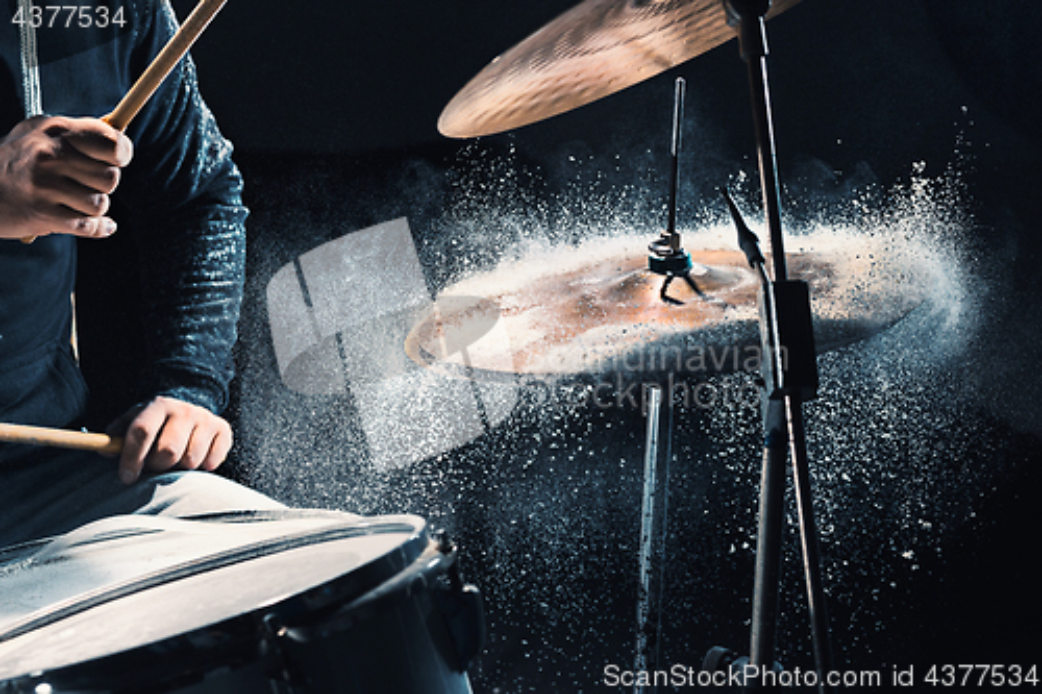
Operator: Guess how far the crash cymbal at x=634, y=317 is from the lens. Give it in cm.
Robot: 70.4 centimeters from the camera.
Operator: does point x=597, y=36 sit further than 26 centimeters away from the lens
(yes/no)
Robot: yes
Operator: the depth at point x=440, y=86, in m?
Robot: That's 0.930 meters.
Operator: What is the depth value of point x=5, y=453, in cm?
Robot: 64.6 centimeters from the camera.
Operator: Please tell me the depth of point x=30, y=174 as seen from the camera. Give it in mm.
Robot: About 545 millimeters.
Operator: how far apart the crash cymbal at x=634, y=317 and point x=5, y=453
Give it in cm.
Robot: About 40.7 centimeters, straight-line.
